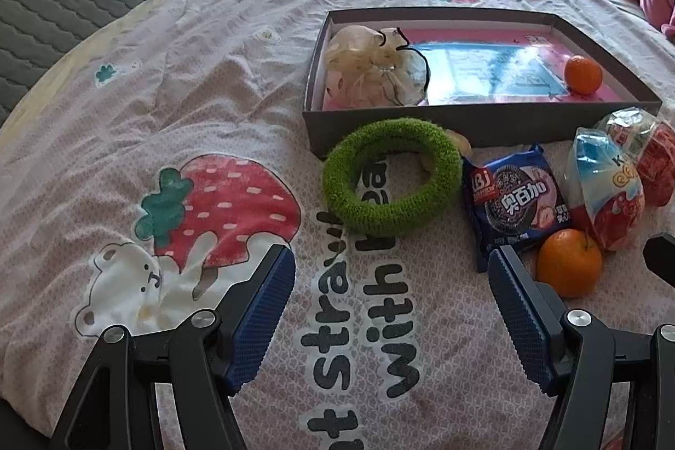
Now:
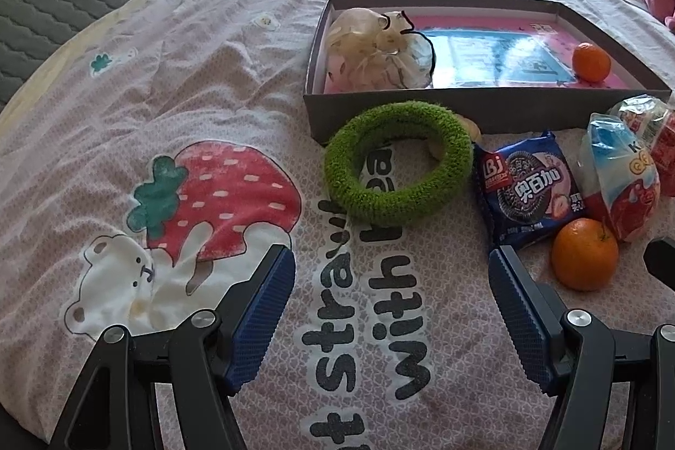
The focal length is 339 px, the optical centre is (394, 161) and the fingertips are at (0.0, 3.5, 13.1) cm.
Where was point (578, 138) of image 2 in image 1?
[567, 151]
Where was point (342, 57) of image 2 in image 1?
[340, 73]
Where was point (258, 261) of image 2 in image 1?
[258, 262]
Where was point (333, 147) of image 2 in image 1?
[331, 162]
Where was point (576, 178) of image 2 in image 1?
[562, 191]
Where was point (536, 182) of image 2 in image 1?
[522, 194]
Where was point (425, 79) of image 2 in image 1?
[419, 94]
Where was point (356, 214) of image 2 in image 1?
[352, 225]
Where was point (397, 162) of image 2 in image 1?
[392, 176]
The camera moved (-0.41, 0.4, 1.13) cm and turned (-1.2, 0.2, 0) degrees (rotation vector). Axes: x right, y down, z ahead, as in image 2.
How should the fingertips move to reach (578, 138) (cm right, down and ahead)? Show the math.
Same point in image 1: (567, 151)
Lens distortion: too large to triangulate
Estimated depth ≈ 22.4 cm
Right of the camera ≈ 13.6 cm
Down from the camera ≈ -1.7 cm
From the fingertips = (right, down, depth) − fingertips = (13.6, -1.7, 22.4) − (0.0, 3.5, 13.1) = (13.6, -5.2, 9.3) cm
Is that point where the fingertips would close? no
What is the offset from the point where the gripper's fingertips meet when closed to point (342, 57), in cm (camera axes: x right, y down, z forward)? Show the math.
Same point in image 1: (340, 73)
Lens distortion: small
Without the rotation = (340, 73) rotated by (1.2, -0.2, 0) degrees = (338, 65)
Shift in y = 65 − 57 = 8 px, too small to triangulate
Estimated depth ≈ 23.7 cm
Right of the camera ≈ -3.8 cm
Down from the camera ≈ -7.6 cm
From the fingertips = (right, down, depth) − fingertips = (-3.8, -7.6, 23.7) − (0.0, 3.5, 13.1) = (-3.8, -11.1, 10.6) cm
Is that point where the fingertips would close? no
